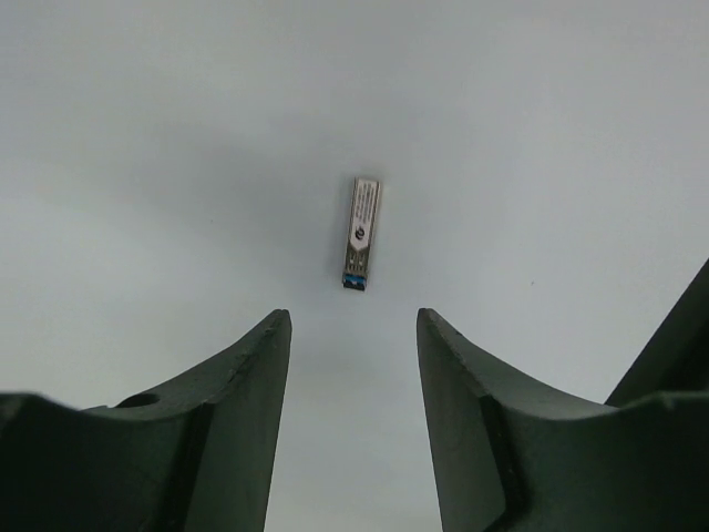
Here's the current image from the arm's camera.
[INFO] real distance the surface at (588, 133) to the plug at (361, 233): 11 cm
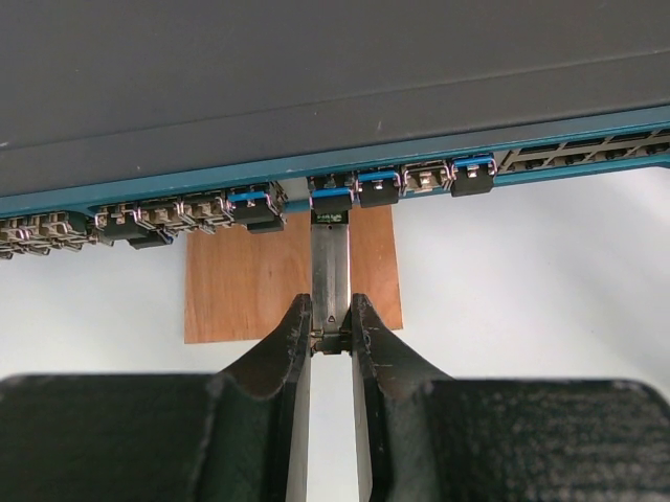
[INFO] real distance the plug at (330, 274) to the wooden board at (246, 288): 29 cm
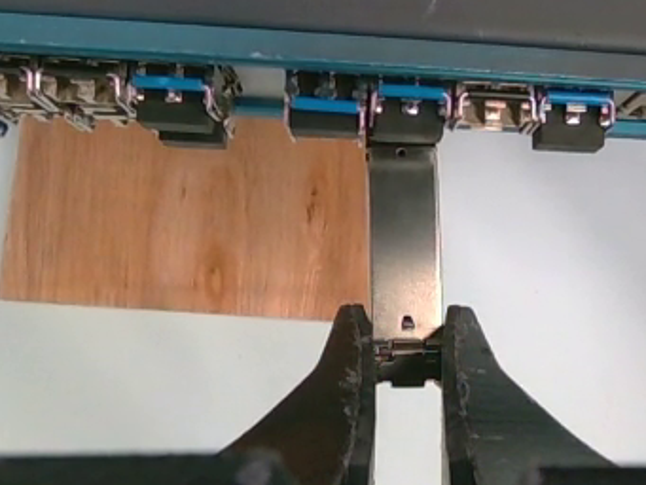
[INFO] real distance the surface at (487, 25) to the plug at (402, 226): 4 cm
